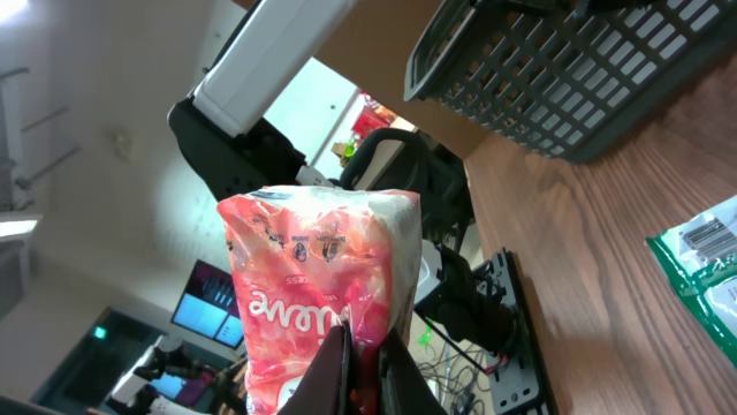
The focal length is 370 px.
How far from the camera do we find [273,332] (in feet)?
0.344

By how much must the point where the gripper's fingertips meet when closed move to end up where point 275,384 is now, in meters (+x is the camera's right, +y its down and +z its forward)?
(-0.025, 0.016, 0.011)

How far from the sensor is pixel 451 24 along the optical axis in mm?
629

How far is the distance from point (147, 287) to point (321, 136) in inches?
99.14

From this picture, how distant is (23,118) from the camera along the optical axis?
2970 mm

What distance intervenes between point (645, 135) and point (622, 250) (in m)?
0.165

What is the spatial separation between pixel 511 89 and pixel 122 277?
430.1cm

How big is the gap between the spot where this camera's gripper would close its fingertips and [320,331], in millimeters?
13

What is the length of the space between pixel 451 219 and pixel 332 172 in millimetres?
1229

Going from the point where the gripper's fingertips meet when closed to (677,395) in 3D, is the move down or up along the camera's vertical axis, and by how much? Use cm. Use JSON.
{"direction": "down", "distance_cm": 12.4}

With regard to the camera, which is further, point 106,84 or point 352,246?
point 106,84

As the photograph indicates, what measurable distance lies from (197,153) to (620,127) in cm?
52.9

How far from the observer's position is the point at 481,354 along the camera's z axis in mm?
469

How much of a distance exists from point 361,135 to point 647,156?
2.321 metres

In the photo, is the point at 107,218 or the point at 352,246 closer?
the point at 352,246

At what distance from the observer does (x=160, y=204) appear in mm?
3292

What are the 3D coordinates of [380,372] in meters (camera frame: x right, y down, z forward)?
(0.003, 0.036, 0.081)

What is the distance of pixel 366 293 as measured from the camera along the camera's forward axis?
0.089m

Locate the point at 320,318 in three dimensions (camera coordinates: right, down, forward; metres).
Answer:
(-0.012, 0.030, 0.098)

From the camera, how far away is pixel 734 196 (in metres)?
0.330

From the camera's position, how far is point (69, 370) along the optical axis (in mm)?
3599

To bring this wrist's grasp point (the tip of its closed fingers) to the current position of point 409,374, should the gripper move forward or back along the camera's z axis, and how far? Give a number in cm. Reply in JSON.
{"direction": "back", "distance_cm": 2.7}

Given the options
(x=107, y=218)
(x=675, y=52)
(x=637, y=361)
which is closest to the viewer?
(x=637, y=361)

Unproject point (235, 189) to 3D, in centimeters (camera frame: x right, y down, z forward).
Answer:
(-12.0, -1.6, 34.6)

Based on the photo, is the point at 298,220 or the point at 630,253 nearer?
the point at 298,220

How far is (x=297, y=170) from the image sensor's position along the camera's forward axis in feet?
1.291

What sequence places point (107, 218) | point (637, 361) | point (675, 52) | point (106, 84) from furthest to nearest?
point (107, 218) > point (106, 84) > point (675, 52) > point (637, 361)
